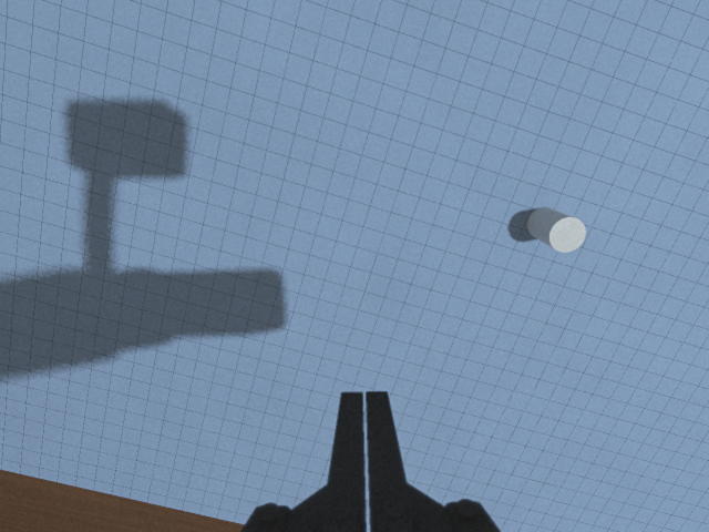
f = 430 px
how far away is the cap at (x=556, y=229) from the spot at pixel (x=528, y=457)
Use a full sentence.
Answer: The spot at pixel (x=528, y=457) and the cap at (x=556, y=229) sit about 0.177 metres from each other.
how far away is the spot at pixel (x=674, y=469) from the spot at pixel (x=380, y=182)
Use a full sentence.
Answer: The spot at pixel (x=380, y=182) and the spot at pixel (x=674, y=469) sit about 0.299 metres from each other.
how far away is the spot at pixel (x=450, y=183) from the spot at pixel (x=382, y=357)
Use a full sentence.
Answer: The spot at pixel (x=382, y=357) and the spot at pixel (x=450, y=183) sit about 0.119 metres from each other.
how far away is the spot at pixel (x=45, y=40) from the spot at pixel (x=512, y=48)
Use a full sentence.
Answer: The spot at pixel (x=512, y=48) and the spot at pixel (x=45, y=40) sit about 0.246 metres from each other.
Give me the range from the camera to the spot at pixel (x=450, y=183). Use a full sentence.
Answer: Looking through the camera, the spot at pixel (x=450, y=183) is about 0.250 metres away.
